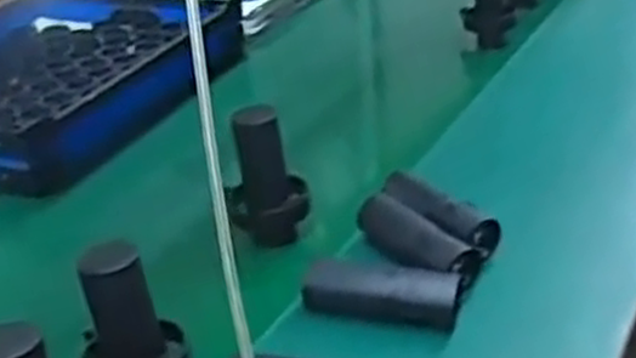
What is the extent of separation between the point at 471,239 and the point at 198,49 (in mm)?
573

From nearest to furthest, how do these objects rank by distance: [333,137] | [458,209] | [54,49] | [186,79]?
[458,209] → [186,79] → [54,49] → [333,137]

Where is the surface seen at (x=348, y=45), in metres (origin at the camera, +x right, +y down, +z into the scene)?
(0.081, -0.341, 2.365)

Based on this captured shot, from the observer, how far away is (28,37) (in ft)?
5.803

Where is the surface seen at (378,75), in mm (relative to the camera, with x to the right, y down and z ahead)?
(162, -276, 2456)

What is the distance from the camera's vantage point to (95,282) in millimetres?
825

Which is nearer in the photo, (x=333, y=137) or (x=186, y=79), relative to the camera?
(x=186, y=79)

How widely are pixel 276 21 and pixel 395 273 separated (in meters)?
1.046

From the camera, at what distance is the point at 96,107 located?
4.585 feet

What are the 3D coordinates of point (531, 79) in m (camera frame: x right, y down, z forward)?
(0.415, -0.195, 1.755)

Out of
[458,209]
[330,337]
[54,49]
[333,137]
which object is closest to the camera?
[330,337]

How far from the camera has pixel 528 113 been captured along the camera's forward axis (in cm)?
169.0

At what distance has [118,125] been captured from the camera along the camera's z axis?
136.3cm

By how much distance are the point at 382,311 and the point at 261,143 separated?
0.838ft

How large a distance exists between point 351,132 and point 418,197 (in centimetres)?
132.2

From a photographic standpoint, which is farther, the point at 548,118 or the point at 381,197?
the point at 548,118

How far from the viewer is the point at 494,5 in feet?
5.621

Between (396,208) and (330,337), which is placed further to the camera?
(396,208)

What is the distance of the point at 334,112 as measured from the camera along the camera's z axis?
2365 mm

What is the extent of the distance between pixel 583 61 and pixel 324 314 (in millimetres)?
1068

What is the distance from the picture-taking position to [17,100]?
150.0cm

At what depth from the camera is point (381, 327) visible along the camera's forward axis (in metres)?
0.948

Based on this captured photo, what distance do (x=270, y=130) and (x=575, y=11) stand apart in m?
1.095
